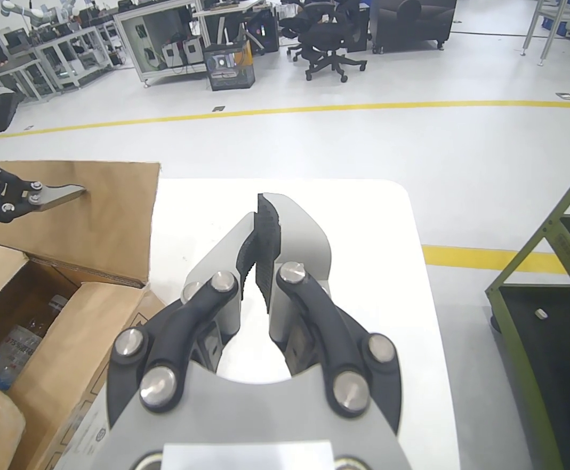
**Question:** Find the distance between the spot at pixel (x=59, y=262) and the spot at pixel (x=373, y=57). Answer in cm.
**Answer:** 352.2 centimeters

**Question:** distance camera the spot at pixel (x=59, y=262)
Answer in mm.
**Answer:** 286 millimeters

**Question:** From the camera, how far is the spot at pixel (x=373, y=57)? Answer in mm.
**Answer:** 2825 millimeters

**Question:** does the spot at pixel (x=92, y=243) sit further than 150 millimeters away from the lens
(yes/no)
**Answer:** Yes

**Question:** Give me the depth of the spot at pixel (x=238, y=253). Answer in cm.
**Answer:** 9.8 centimeters

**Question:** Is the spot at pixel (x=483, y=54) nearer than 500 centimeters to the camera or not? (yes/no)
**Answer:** Yes

